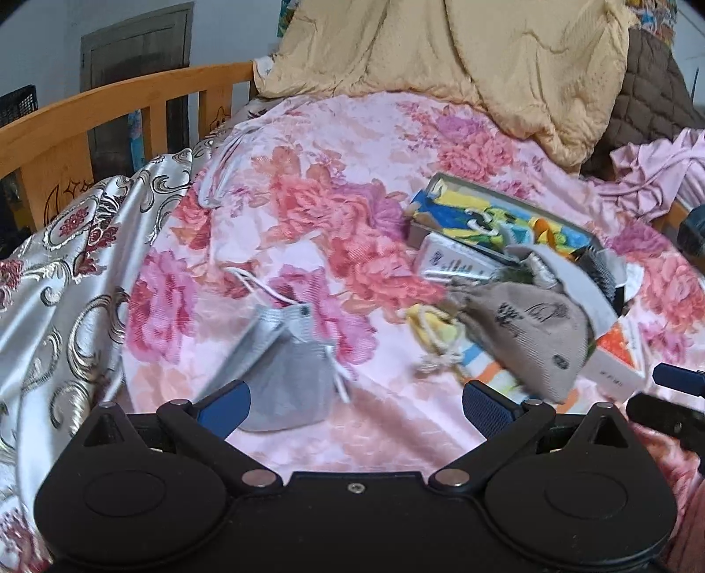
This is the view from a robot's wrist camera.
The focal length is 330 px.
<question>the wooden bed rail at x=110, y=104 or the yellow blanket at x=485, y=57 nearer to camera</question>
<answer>wooden bed rail</answer>
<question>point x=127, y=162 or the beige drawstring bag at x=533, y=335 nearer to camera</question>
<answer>beige drawstring bag at x=533, y=335</answer>
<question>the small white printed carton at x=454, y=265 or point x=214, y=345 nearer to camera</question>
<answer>point x=214, y=345</answer>
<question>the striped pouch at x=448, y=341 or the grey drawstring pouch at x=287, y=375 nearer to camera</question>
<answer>grey drawstring pouch</answer>
